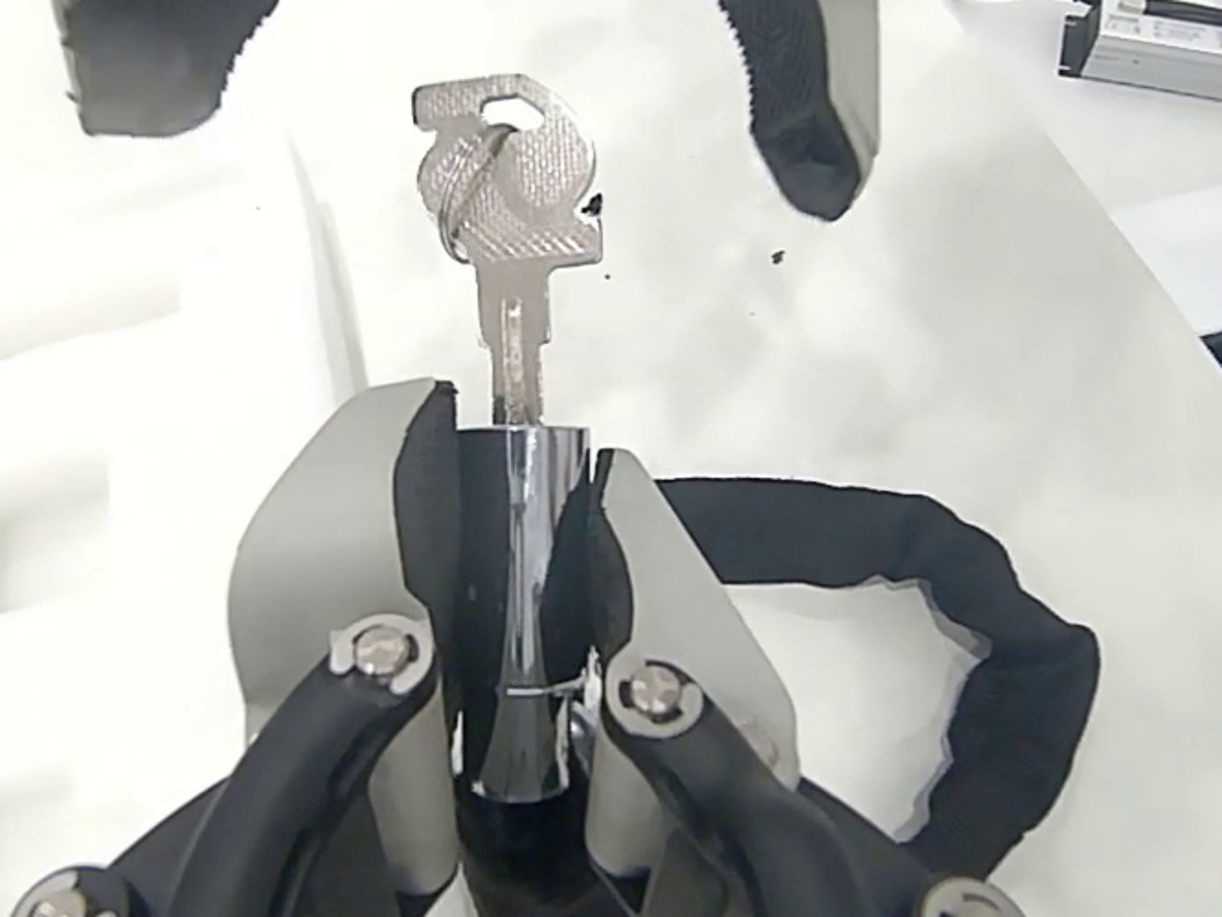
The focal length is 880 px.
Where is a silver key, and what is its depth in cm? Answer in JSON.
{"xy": [504, 193], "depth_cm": 11.3}
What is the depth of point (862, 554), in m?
0.242
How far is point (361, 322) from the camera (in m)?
0.330
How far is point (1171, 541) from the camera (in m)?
0.253
